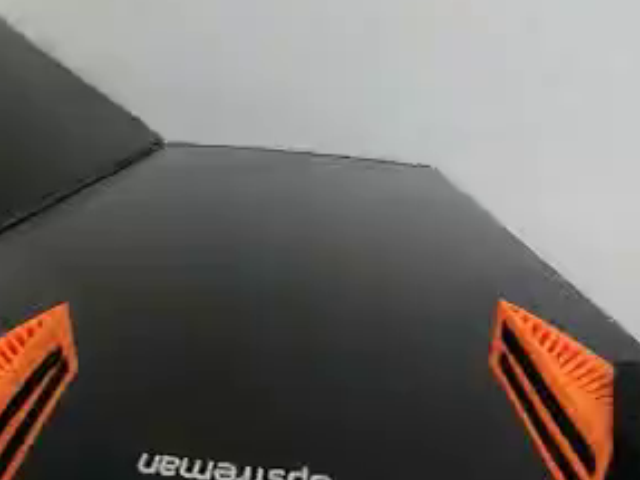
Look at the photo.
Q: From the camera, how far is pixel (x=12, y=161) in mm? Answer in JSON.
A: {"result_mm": 490}
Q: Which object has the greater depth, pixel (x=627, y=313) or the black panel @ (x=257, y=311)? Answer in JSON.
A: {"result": "pixel (x=627, y=313)"}
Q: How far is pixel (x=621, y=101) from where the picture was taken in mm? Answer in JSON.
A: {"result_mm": 881}
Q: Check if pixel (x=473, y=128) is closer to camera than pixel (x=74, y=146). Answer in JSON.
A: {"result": false}
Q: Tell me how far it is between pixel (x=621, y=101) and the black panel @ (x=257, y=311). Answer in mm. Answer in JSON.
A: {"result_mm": 814}
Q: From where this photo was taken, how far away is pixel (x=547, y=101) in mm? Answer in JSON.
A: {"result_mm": 880}
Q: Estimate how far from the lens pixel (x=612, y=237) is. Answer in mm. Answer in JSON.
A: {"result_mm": 948}
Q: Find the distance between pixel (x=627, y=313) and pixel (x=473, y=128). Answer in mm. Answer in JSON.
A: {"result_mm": 436}
